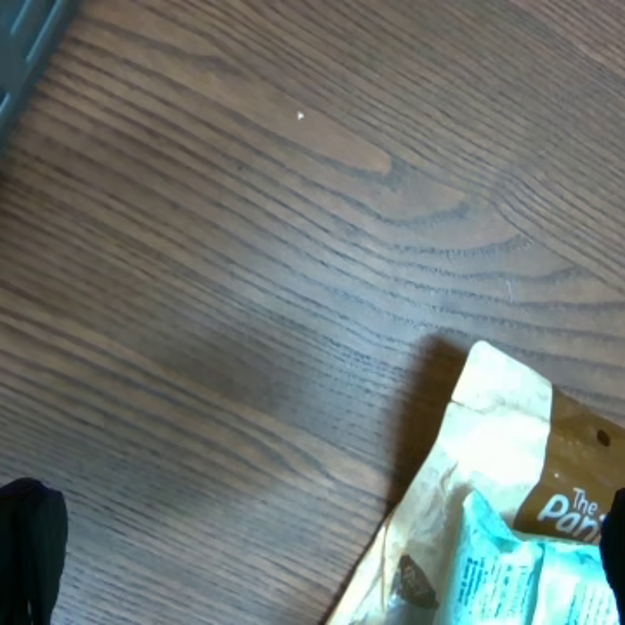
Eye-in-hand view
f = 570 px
If detections are sorted by top-left-origin y in ascending order, which comes first, the green packet near (528, 580) or the snack pouch near (525, 448)?
The snack pouch
If one arm comes in from the left edge of the photo and another from the right, which arm is farther from the snack pouch near (525, 448), right or left?
Left
If I tell the robot to shift its gripper leftward in the camera frame, will that help it reach the snack pouch near (525, 448)?
No
